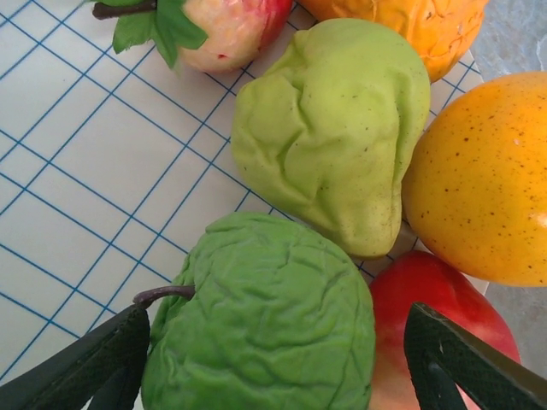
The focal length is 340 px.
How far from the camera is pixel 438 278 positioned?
123 mm

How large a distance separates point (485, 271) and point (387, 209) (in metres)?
0.042

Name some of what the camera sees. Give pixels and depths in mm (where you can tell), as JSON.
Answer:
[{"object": "grid plate", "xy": [77, 154], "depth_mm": 126}, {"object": "red apple", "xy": [436, 307]}, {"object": "green apple", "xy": [248, 376], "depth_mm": 65}, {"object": "green pear", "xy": [342, 137], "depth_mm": 92}]

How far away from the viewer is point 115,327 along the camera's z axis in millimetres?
78

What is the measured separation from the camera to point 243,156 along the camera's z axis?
11.1 centimetres

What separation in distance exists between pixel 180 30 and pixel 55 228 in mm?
82

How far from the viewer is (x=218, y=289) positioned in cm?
7.3

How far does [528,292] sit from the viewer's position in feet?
0.598

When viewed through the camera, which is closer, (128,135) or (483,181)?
(483,181)

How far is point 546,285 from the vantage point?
0.112m

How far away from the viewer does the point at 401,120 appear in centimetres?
9.9

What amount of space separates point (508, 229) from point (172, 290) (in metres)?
0.102

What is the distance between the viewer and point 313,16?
6.38 inches

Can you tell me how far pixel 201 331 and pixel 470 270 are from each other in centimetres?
10.4

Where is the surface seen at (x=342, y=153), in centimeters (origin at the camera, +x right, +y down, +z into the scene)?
(2.0, -1.5, 9.4)

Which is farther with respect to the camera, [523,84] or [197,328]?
[523,84]

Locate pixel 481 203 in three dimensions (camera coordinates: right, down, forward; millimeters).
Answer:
(67, -1, 106)

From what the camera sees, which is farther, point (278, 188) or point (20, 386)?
point (278, 188)
